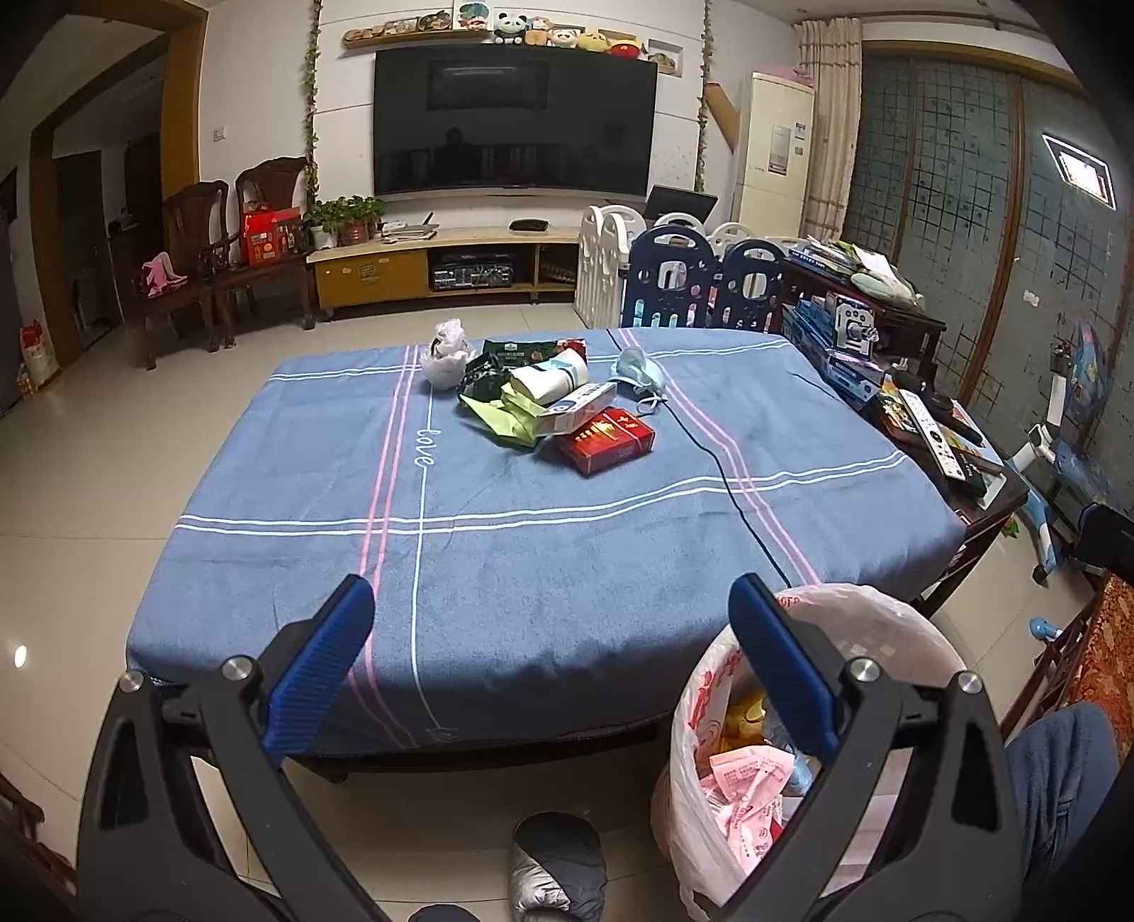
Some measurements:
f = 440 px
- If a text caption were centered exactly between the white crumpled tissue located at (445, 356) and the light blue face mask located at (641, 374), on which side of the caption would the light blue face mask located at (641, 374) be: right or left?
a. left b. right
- b.
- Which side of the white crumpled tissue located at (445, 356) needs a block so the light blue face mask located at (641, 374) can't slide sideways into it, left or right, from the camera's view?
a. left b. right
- b.
